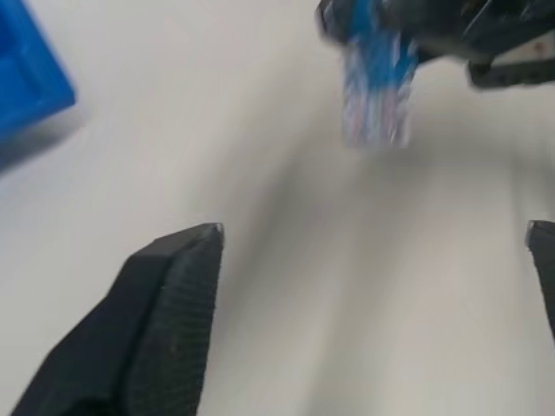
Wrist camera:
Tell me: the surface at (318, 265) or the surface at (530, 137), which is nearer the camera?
Looking at the surface at (318, 265) and the surface at (530, 137), the camera sits closer to the surface at (318, 265).
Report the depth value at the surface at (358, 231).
The photo places the surface at (358, 231) at a depth of 0.260 m.
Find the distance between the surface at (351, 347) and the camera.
The surface at (351, 347) is at a depth of 0.210 m.
